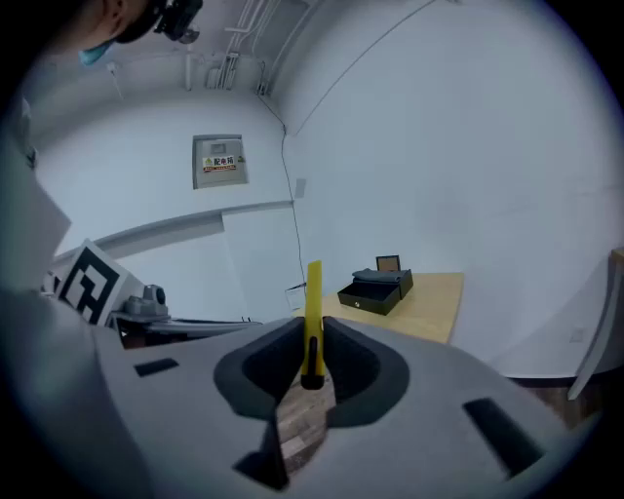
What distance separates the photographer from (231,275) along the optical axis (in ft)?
3.621

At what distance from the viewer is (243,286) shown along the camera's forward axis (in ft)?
3.619

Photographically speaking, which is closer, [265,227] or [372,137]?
[372,137]

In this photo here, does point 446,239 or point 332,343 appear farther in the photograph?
point 446,239

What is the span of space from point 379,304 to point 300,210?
116.5cm

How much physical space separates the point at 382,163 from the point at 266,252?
108.2 centimetres

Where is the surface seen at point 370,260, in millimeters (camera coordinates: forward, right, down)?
(957, 391, 97)

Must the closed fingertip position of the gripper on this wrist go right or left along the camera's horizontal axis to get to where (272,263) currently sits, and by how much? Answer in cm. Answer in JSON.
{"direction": "left", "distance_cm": 34.2}

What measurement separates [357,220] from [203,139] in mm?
1550

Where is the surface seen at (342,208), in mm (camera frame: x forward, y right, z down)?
(1048, 222, -282)

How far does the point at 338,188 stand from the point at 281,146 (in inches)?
34.40

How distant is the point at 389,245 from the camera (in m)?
0.816

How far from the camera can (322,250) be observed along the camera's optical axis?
1353mm

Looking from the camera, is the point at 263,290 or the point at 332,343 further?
the point at 263,290

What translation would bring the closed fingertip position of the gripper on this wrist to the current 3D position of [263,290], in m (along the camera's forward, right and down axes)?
(1.078, -0.406, 0.325)

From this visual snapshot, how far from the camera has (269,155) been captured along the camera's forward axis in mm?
1282

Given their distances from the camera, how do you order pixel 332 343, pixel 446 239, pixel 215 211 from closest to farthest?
pixel 332 343, pixel 446 239, pixel 215 211

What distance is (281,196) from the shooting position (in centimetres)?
129.7

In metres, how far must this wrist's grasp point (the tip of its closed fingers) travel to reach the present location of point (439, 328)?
0.427

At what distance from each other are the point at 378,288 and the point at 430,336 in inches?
12.84

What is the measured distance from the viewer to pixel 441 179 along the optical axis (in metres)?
0.510

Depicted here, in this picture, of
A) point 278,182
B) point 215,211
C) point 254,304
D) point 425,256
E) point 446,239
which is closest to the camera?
point 446,239

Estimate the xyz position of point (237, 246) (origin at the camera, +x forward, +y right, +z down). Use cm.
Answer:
(111.2, -60.6, -0.3)

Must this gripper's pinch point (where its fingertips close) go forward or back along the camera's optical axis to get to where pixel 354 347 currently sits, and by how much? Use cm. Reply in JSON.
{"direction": "back", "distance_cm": 3.6}

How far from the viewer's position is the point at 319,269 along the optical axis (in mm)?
131

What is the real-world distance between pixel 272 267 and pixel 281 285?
17.8cm

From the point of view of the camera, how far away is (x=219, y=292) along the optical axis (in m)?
1.038
